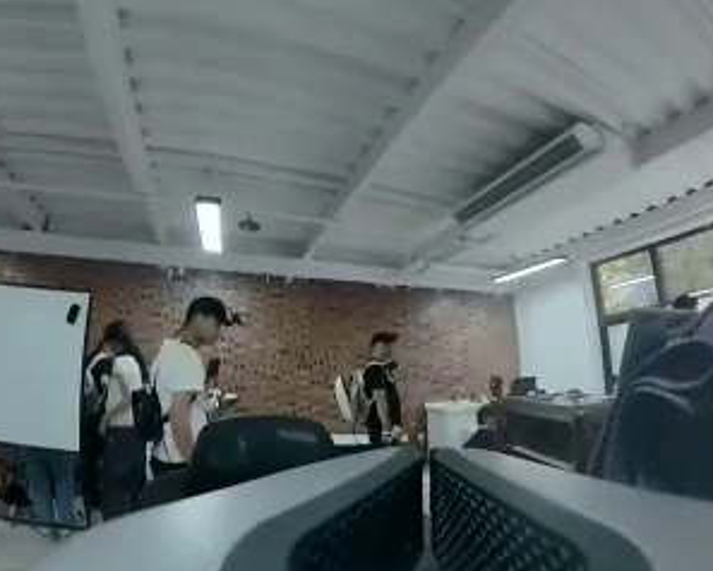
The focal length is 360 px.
1. Work out how far the point at (200, 538) is from the camera's viewpoint. Use centimeters. Digits only.
6.5
2. Determine the distance from the point at (613, 502) to the point at (555, 519). Use centimeters. Digits only.
1.8
3. Camera distance of the point at (613, 502) (centimeters)? Digits only.
6.5
